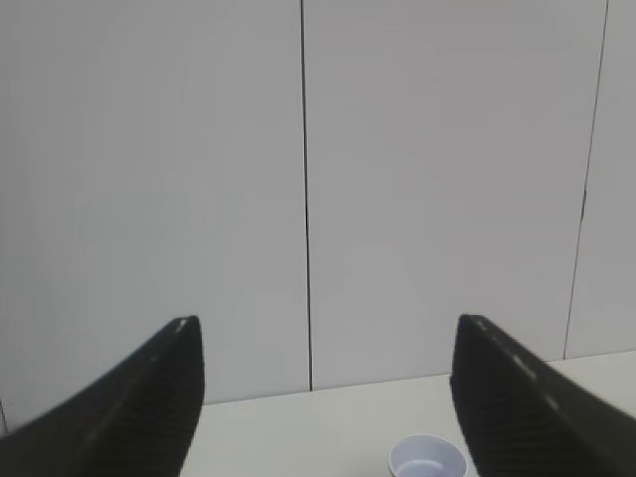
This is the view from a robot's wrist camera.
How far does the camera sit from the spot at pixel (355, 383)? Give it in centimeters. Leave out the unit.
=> 71.0
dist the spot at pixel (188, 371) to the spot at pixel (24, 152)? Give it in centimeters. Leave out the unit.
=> 54.0
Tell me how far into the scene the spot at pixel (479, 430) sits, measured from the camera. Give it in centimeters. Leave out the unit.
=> 10.4
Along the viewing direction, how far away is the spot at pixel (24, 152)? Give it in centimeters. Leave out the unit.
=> 54.6
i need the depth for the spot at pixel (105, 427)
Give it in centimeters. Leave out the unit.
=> 7.2
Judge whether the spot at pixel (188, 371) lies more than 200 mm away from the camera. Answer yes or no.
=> no
